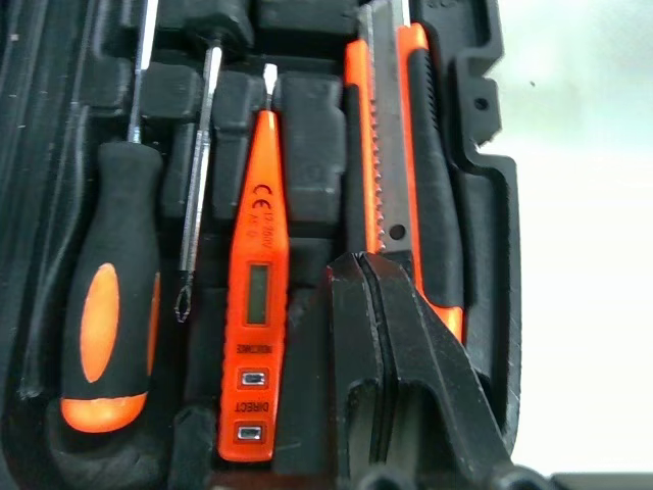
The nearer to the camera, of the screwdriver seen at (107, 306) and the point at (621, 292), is the screwdriver seen at (107, 306).
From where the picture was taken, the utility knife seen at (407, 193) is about 5.1 inches away.
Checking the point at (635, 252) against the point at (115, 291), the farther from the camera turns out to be the point at (635, 252).
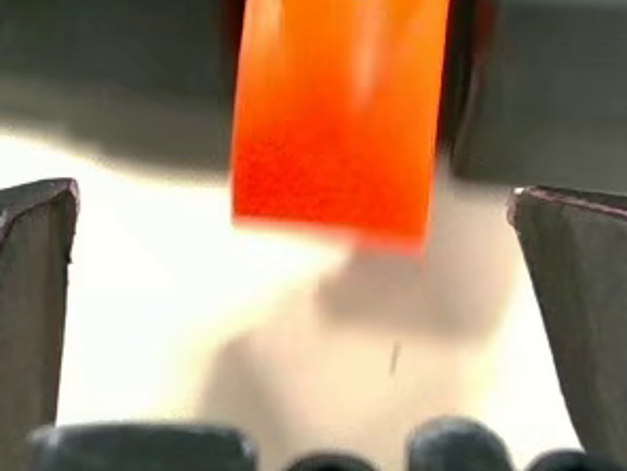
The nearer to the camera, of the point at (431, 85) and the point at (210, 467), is the point at (210, 467).
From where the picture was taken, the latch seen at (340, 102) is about 4.1 inches away.
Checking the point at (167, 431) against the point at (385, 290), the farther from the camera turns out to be the point at (385, 290).
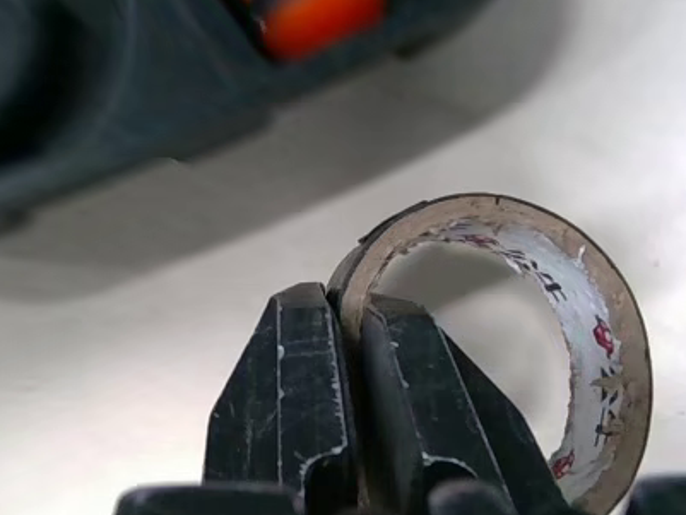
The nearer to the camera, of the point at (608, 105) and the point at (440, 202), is the point at (440, 202).
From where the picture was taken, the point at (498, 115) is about 5.2 inches away.
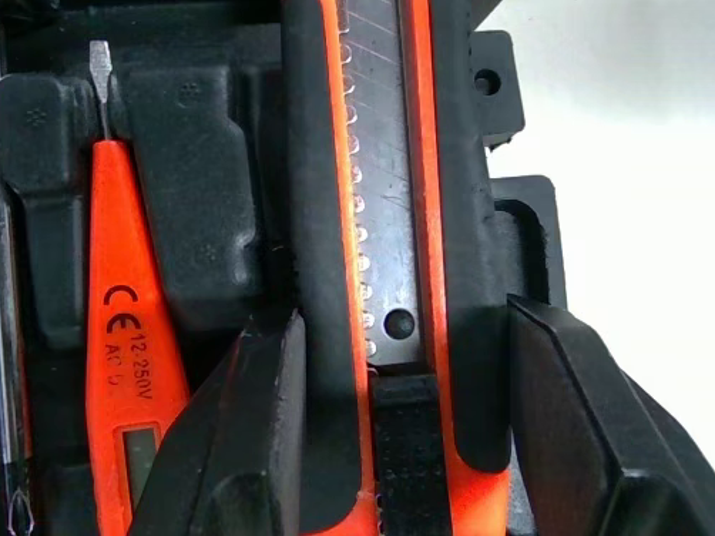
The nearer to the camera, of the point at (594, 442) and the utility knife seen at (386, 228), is the point at (594, 442).
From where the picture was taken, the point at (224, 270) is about 3.8 inches away.
